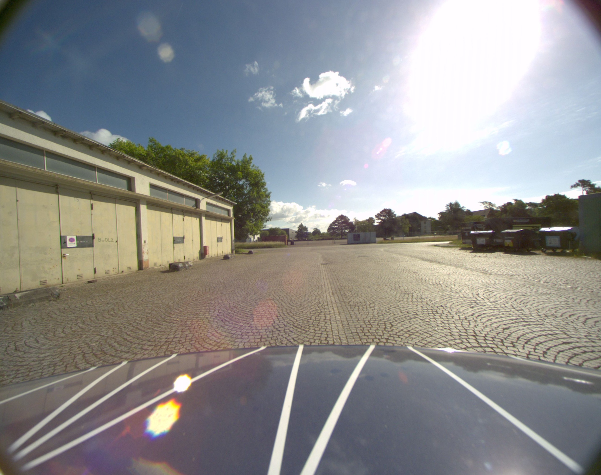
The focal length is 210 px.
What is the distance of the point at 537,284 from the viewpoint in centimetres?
652

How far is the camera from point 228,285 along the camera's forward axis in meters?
7.82

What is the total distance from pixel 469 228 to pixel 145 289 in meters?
24.0

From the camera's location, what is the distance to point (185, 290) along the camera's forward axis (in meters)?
7.23

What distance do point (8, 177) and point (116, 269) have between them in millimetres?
4637

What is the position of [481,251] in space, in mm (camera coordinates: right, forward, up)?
(13756, 16146, -886)

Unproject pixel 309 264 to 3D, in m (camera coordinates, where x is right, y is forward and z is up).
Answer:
(0.48, 13.44, -1.57)

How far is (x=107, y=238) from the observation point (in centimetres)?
936

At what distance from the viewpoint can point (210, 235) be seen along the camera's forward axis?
1839 centimetres

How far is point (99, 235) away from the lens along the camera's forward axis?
9.01 metres

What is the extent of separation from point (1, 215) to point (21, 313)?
12.2ft

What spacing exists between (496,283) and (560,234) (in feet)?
30.9

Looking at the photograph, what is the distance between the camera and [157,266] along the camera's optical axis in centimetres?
1222

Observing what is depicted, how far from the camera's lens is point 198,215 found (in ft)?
54.6

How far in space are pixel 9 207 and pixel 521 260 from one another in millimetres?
20800

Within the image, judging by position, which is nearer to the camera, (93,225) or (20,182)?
(20,182)

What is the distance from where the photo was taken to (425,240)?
4256 cm

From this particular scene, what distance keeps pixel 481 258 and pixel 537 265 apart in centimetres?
284

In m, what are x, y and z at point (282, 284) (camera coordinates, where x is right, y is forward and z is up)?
(-0.73, 7.84, -1.63)

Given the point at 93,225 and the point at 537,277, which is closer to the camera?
the point at 537,277

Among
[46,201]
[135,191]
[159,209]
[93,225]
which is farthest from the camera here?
[159,209]

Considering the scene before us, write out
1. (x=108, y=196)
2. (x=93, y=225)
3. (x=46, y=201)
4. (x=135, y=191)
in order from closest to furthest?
1. (x=46, y=201)
2. (x=93, y=225)
3. (x=108, y=196)
4. (x=135, y=191)

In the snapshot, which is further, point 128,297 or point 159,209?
point 159,209
